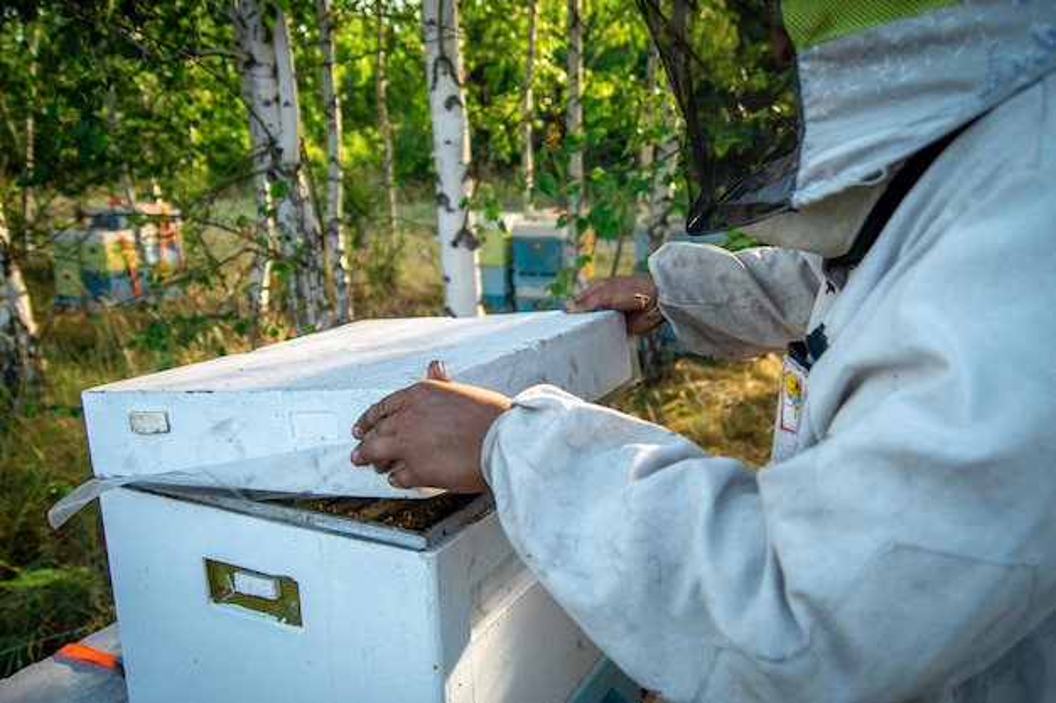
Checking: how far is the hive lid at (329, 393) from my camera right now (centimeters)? About 91.5 cm from the camera.
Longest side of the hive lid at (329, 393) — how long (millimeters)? I make the hive lid at (329, 393) about 520 mm.
